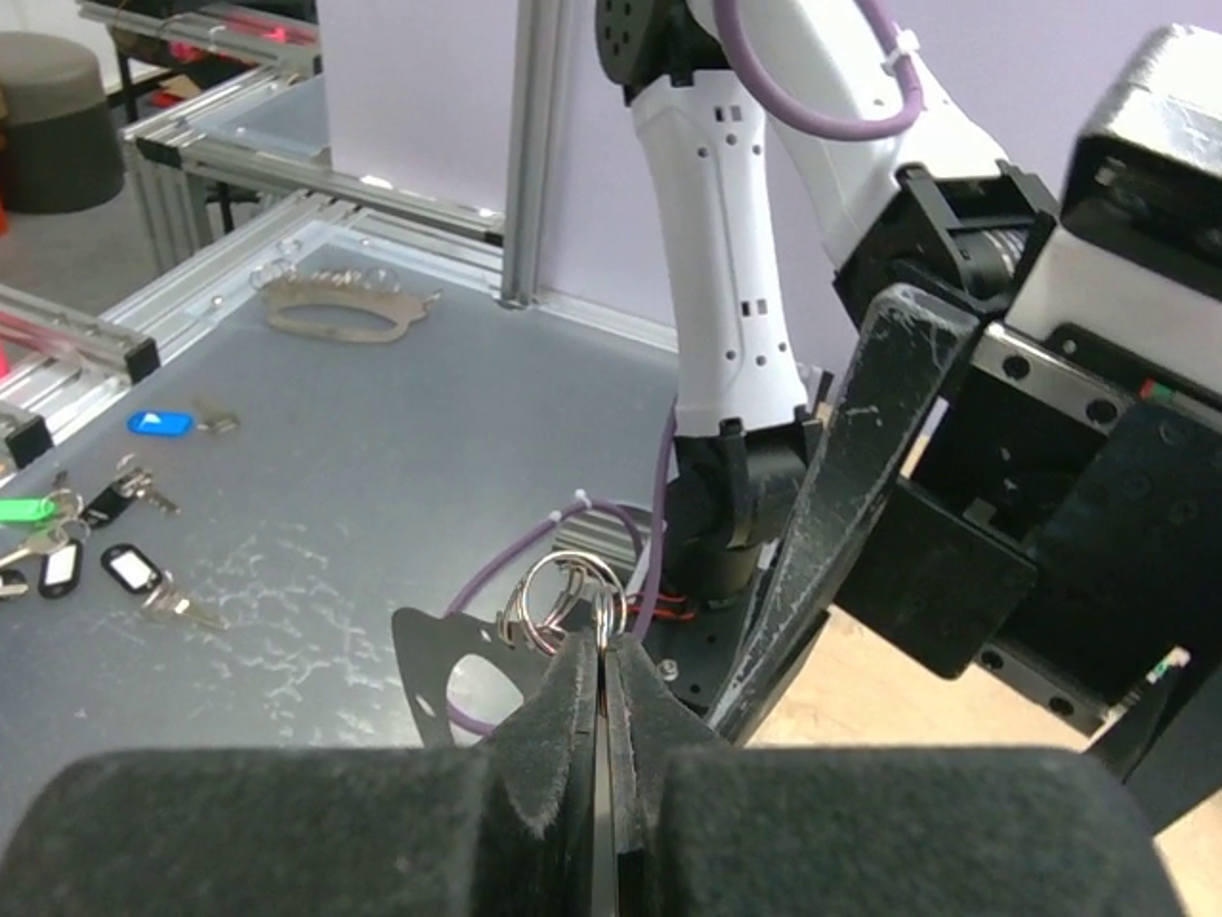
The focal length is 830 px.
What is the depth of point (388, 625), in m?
0.516
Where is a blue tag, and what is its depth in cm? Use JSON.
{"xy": [168, 425], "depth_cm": 61.5}
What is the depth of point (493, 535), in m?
0.584
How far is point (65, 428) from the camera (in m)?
0.602
